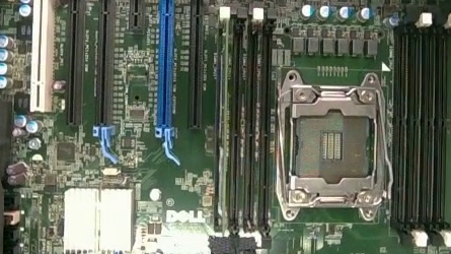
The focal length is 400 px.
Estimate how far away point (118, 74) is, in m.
0.279
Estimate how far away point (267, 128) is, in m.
0.281
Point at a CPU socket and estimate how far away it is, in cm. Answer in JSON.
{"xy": [330, 156], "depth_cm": 28.1}
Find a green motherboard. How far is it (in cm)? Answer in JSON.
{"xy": [328, 244], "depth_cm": 28.3}
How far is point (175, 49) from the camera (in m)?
0.281
